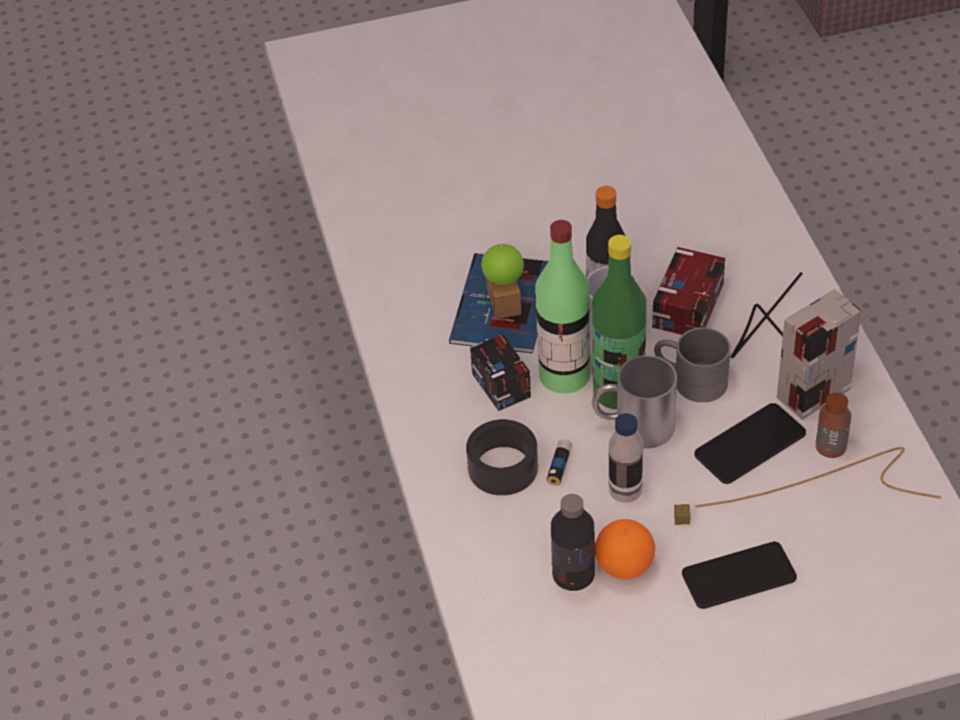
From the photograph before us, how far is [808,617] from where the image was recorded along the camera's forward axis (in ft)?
8.100

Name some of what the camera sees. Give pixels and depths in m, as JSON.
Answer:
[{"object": "box", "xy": [504, 299], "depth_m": 2.819}, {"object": "battery", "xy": [559, 462], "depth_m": 2.640}]

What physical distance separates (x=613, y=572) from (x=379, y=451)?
1.060 metres

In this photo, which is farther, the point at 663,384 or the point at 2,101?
the point at 2,101

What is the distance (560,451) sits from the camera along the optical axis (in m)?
2.653

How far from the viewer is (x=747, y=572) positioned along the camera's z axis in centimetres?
251.2

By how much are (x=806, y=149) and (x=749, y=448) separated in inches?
58.09

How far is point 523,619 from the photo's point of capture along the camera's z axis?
248.9 cm

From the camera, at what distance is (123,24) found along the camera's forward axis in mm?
4391

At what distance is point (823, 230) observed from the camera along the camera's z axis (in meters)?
3.812

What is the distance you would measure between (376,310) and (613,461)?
1.707 feet

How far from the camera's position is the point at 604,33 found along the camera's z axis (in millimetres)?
3317

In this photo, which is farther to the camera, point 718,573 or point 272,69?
point 272,69

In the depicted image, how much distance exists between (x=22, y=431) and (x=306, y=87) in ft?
2.897

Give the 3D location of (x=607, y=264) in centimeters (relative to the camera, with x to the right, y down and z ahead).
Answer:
(18.8, -14.1, 276.6)

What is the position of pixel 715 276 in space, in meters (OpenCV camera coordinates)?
(0.354, -0.125, 2.817)

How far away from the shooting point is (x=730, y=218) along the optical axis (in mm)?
2984

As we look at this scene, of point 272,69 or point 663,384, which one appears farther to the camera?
point 272,69
